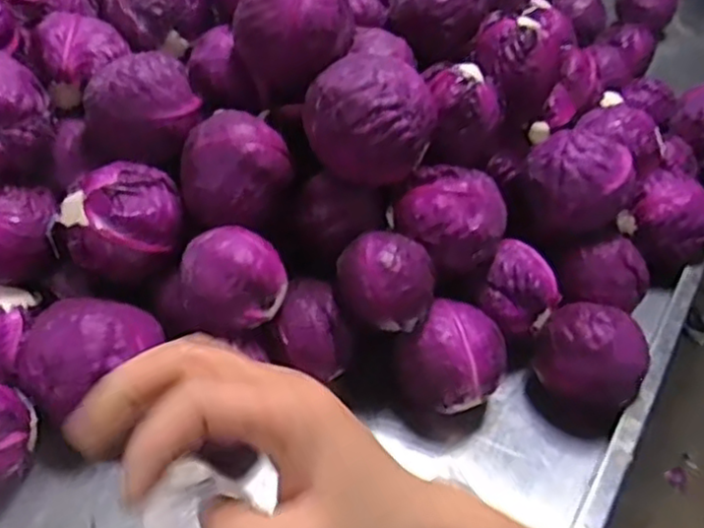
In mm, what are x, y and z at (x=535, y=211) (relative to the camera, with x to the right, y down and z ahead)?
(197, -57, 762)

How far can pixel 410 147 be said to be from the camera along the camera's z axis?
63.3cm

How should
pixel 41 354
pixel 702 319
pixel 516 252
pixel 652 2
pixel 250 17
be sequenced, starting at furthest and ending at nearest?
pixel 702 319 → pixel 652 2 → pixel 516 252 → pixel 250 17 → pixel 41 354

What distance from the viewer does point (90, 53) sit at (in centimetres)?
70.8

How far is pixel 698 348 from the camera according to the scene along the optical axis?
180.2 cm

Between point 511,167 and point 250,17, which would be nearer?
point 250,17

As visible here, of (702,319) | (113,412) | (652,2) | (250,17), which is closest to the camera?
(113,412)

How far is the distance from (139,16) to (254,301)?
1.170 feet

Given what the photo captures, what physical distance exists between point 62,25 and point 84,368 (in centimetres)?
36.2

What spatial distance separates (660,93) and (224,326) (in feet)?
2.576

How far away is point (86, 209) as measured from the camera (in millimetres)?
626

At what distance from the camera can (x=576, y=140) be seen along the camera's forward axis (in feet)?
2.409

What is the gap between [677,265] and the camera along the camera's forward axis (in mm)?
863

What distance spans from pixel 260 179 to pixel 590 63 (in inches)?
21.64

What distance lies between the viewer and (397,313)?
0.646 metres

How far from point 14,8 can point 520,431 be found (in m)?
0.711

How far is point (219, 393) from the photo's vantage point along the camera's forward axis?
21.9 centimetres

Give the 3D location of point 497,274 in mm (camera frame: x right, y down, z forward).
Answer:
(151, 11, 731)

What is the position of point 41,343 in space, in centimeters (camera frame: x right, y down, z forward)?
(-27.2, 6.9, 59.7)

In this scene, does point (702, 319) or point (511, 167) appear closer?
point (511, 167)

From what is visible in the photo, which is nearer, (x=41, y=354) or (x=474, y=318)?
(x=41, y=354)

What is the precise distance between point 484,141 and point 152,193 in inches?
13.64

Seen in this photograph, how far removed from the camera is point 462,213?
2.244ft
